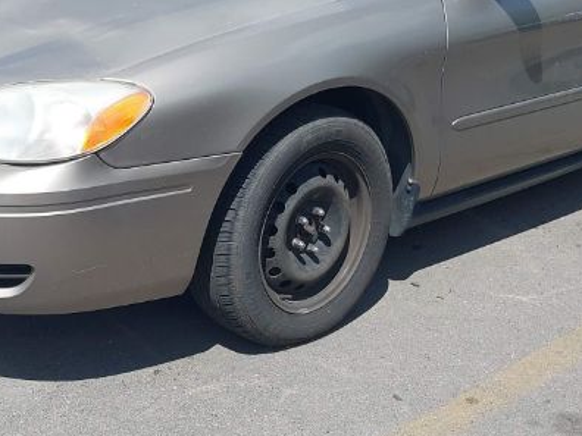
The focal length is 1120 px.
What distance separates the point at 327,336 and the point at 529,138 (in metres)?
1.18

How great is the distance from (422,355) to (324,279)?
0.40m

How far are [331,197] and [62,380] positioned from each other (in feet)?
3.38

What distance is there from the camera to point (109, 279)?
123 inches

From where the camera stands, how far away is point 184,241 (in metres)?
3.21

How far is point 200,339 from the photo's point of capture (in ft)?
12.0

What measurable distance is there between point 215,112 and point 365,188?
0.76 meters

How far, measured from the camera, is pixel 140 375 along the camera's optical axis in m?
3.42

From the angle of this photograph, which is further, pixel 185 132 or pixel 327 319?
pixel 327 319

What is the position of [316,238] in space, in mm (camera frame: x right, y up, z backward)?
(81, -65, -3645)

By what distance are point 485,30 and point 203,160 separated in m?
1.33

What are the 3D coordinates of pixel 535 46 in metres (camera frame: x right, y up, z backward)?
(0.90, 0.63, -4.18)

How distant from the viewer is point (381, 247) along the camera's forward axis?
384cm

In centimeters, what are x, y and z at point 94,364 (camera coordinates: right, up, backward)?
(-60, -45, -345)

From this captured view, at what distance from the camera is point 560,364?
374cm

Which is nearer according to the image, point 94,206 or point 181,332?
point 94,206

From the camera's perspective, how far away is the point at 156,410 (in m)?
3.24

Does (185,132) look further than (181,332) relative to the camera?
No

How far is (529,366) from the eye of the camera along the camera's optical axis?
371 cm

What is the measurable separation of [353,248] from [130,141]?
1052 millimetres

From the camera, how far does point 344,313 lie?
3787 mm
